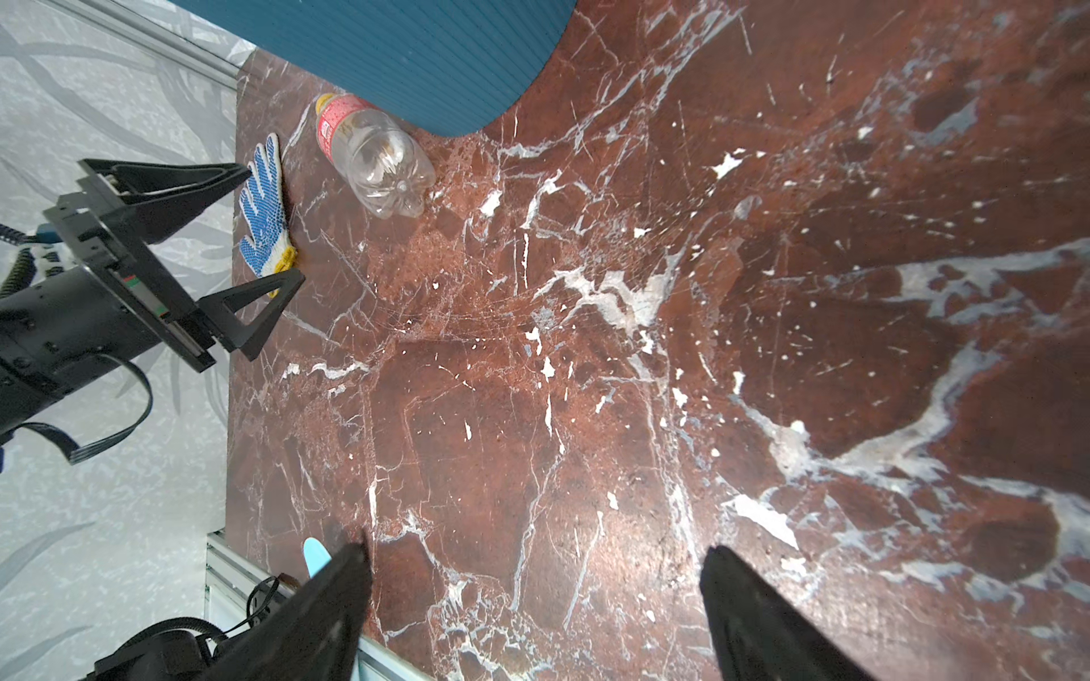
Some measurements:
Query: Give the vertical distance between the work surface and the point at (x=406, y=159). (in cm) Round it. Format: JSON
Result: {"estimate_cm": 4}
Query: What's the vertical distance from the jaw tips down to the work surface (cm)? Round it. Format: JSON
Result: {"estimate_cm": 13}
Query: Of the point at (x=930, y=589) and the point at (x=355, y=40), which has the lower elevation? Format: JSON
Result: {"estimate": "point at (x=930, y=589)"}
